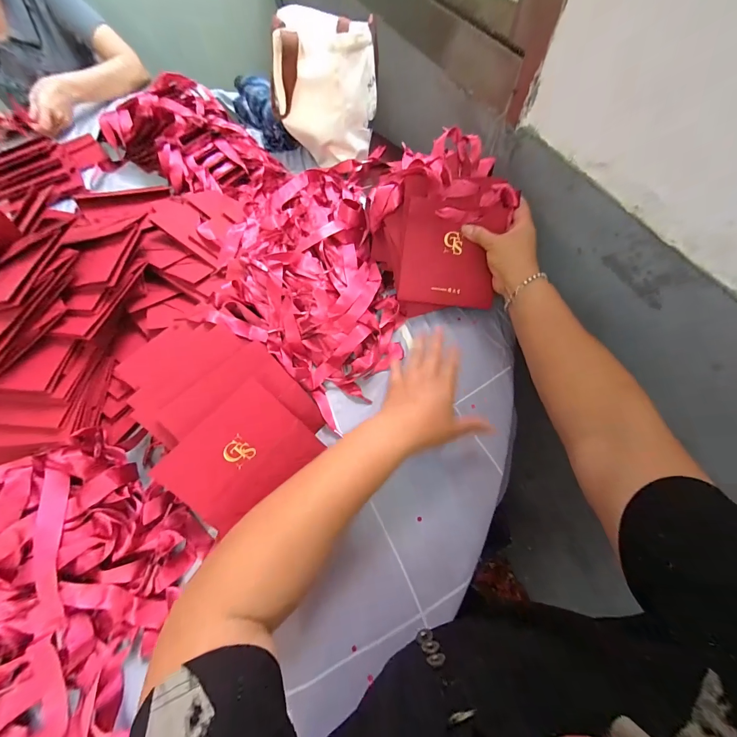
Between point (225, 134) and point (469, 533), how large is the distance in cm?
79.5

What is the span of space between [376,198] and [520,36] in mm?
247

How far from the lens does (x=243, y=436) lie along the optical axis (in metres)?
0.360

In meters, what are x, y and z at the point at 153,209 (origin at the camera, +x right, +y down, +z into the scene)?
(-0.350, -0.259, 0.512)

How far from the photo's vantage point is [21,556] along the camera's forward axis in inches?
12.15

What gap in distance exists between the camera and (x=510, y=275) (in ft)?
1.337

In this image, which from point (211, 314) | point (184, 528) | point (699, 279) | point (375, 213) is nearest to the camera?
point (699, 279)

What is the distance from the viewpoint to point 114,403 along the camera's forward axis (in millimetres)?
418

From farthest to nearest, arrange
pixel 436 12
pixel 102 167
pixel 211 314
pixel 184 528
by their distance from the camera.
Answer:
pixel 102 167
pixel 436 12
pixel 211 314
pixel 184 528

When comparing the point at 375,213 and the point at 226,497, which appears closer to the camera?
the point at 226,497

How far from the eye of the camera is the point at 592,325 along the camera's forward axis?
17.02 inches

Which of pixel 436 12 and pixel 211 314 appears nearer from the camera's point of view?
pixel 211 314

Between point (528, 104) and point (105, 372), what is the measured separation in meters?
0.649

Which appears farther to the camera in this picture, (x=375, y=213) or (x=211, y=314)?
(x=375, y=213)

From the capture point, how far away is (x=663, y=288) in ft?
1.087

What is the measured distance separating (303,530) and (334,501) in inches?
1.35

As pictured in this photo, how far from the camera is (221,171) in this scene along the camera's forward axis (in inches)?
23.12

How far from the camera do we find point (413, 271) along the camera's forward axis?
0.466 metres

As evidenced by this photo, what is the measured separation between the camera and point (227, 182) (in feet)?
1.953

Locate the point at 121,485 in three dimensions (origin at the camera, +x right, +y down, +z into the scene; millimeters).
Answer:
(-267, 126, 340)

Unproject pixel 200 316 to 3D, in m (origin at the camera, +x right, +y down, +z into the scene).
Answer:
(-0.220, -0.068, 0.412)

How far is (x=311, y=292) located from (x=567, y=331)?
1.038ft

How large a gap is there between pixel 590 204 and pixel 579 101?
0.160 m
